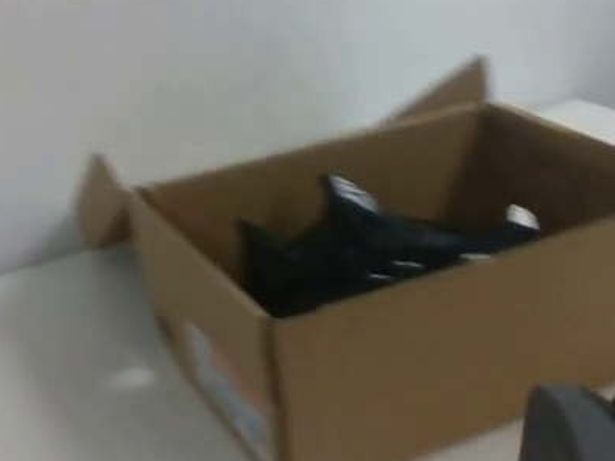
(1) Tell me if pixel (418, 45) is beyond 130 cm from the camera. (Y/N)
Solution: N
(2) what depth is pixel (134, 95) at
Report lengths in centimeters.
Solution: Approximately 85.1 cm.
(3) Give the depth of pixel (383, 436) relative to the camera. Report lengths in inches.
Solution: The depth is 22.0 in.
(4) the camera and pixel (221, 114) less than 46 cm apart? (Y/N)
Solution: N
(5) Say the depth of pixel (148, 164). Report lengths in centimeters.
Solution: Pixel (148, 164) sits about 88.3 cm away.
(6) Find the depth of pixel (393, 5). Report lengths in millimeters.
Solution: It's about 969 mm away.
